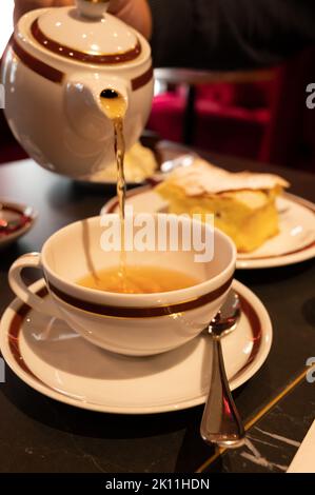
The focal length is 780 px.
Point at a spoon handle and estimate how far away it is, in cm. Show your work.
Location: (220, 407)
Opposite edges: (214, 336), (225, 447)
Size in the image = √((225 - 214)² + (447 - 336)²) = 112 px
Actual size ≈ 5.6 cm
Distance = focal length · actual size / size in the image = 780 · 5.6 / 112 = 39.0 cm
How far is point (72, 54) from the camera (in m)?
0.478
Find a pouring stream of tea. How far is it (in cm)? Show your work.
Location: (117, 120)
Opposite edges: (111, 88), (123, 286)
Size in the image = √((123 - 111)² + (286 - 88)²) = 198 px
Actual size ≈ 12.1 cm
Distance = focal length · actual size / size in the image = 780 · 12.1 / 198 = 47.7 cm
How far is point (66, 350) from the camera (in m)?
0.456
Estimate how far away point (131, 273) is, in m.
0.506
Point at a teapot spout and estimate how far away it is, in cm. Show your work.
Location: (95, 104)
Opposite edges: (78, 134), (111, 77)
Size in the image = √((111 - 78)² + (134 - 77)²) = 66 px
Actual size ≈ 4.0 cm
Distance = focal length · actual size / size in the image = 780 · 4.0 / 66 = 47.3 cm
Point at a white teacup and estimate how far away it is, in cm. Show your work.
Location: (126, 309)
Opposite edges: (8, 279), (223, 300)
Size in the image = √((223 - 8)² + (300 - 279)²) = 216 px
Actual size ≈ 11.8 cm
Distance = focal length · actual size / size in the image = 780 · 11.8 / 216 = 42.6 cm
